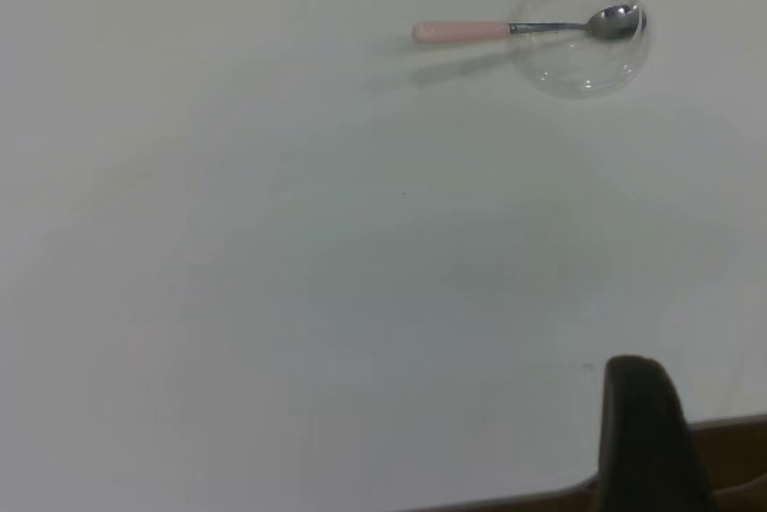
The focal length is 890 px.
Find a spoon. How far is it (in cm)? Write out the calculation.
Location: (615, 24)
Edge pixels: (416, 41), (643, 20)
Size in the image = √((643 - 416)² + (41 - 20)²) = 228 px
True size ≈ 14.0 cm
Depth = focal length × true size / size in the image = 890 × 14.0 / 228 = 54.6 cm
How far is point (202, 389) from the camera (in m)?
0.472
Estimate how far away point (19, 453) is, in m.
0.464
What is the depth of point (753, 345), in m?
0.462
